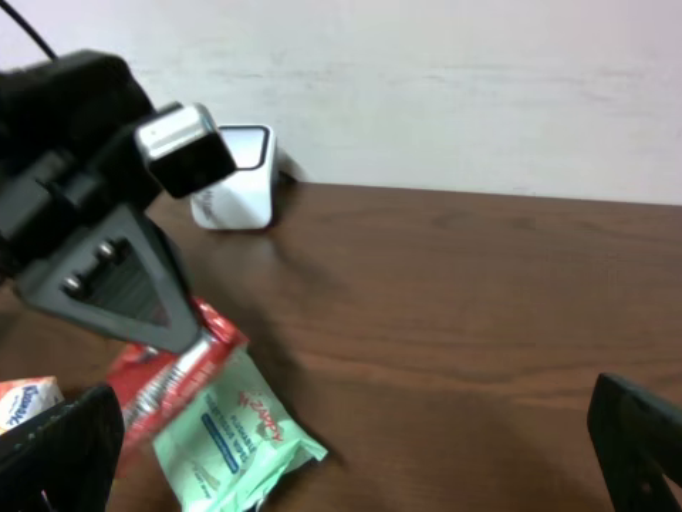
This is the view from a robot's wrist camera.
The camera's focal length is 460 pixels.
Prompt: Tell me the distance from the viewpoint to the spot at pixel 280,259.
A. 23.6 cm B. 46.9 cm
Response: B

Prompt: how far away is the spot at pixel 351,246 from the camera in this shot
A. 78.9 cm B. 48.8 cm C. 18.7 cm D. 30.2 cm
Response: B

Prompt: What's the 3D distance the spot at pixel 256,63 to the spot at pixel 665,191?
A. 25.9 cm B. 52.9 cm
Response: B

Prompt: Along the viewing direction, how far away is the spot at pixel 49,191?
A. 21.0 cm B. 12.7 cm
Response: A

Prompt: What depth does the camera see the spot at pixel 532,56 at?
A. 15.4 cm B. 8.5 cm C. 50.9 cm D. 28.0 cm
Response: C

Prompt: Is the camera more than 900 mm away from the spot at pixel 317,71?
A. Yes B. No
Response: B

